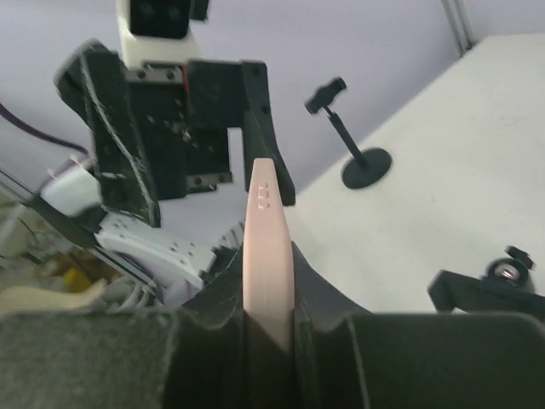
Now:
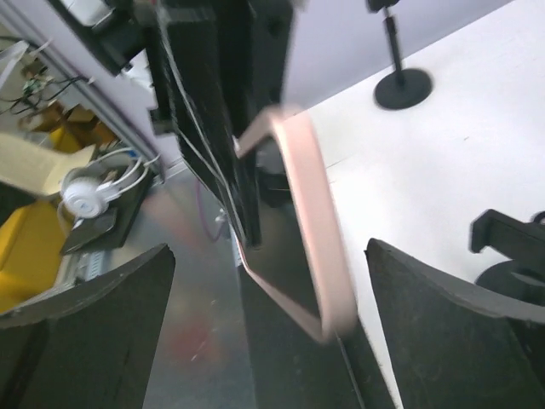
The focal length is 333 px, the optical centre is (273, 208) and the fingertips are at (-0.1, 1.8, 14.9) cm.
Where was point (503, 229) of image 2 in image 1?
[460, 289]
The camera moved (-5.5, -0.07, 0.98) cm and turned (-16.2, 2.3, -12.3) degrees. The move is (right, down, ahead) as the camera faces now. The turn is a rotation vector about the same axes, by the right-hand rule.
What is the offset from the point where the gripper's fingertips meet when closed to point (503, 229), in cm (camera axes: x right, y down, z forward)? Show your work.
In image 1: (460, 289)
Lens distortion: small
Without the rotation = (460, 289) rotated by (16.2, -2.3, 12.3) degrees = (425, 227)
Disparity in x = 425 − 503 = -78 px
Pixels from centre = 425 − 273 = 152 px
Depth = (focal length × move right − pixels from centre × move ahead) / disparity = (333 × (-5.5) − 152 × 0.98) / (-78) = (-1831.5 − 148.96) / (-78) = -1980.46 / (-78) = 25.4 cm
Right of the camera ≈ 17.8 cm
Down from the camera ≈ 1.6 cm
Offset = (right, down, depth) − fingertips = (17.8, 1.6, 25.4) − (-0.1, 1.8, 14.9) = (17.9, -0.2, 10.5) cm
Between the fingers? no
